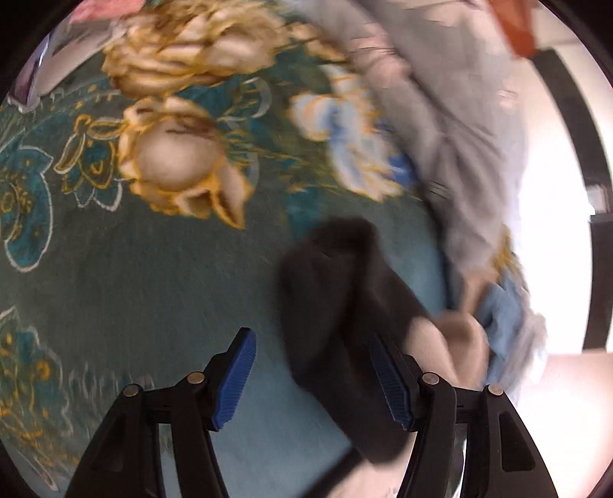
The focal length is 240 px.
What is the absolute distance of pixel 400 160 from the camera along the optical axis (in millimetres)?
289

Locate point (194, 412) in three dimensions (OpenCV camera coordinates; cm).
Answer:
(-3.6, 4.4, 5.6)

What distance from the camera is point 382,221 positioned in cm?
25.2

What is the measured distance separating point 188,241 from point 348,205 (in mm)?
151

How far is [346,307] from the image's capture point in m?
0.17

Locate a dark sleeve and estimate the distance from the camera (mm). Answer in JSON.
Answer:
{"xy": [337, 284], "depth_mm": 168}

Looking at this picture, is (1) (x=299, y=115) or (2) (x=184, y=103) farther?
(1) (x=299, y=115)

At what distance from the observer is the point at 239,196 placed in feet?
0.55

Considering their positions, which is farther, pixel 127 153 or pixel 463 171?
pixel 463 171

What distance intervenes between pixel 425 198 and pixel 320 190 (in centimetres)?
18.7

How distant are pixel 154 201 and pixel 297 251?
11.4 cm

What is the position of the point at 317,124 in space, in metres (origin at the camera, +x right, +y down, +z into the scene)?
(0.007, -0.152, 0.216)

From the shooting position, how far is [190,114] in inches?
5.68

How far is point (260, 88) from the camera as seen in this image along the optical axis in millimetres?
181

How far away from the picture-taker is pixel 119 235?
11.6 centimetres

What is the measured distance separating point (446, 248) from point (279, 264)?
0.25m

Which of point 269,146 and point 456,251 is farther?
point 456,251

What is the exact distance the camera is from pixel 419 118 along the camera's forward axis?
253 millimetres
